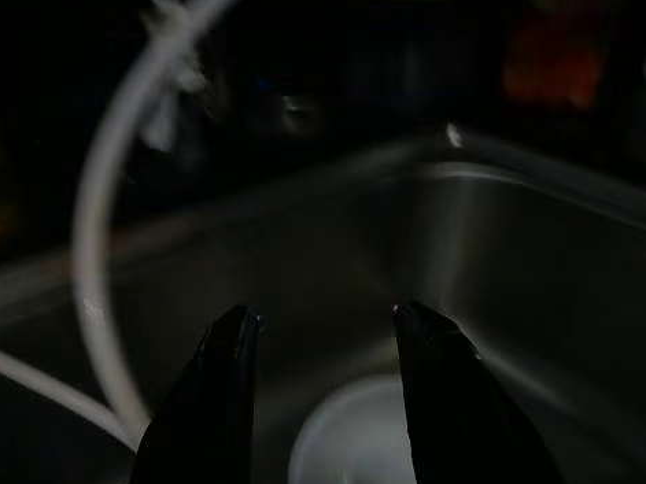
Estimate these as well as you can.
Comparing how far point (495, 296) and point (194, 110) are from the camera, the farther is point (495, 296).
In the comparison between point (312, 464) and point (340, 383), the closer to the camera is point (312, 464).
Point (312, 370) lies at a distance from the plate @ (357, 470) of about 10.0 cm.
Straight-line distance, point (495, 296) to point (336, 215): 18.1 cm.
